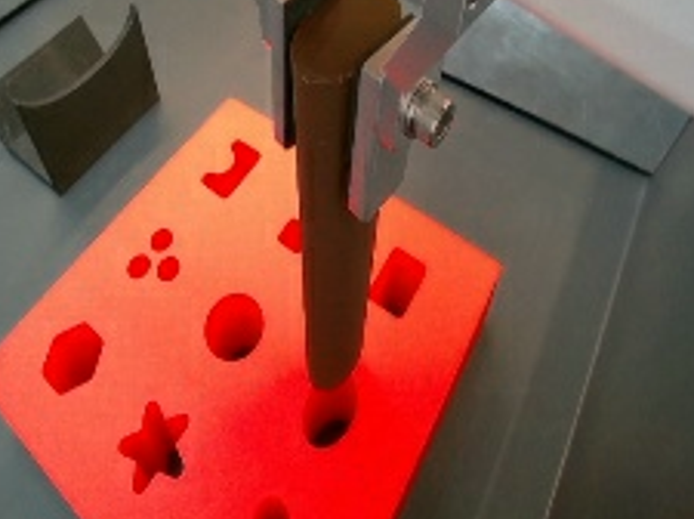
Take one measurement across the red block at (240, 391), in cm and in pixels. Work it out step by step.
Actual span ≈ 23.0 cm
Opposite edges: (59, 280), (406, 492)
Span in pixels = √((406 − 59)² + (492 − 280)²) = 407 px
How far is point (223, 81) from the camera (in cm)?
47.8
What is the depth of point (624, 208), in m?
0.377
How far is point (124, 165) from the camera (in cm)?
42.9
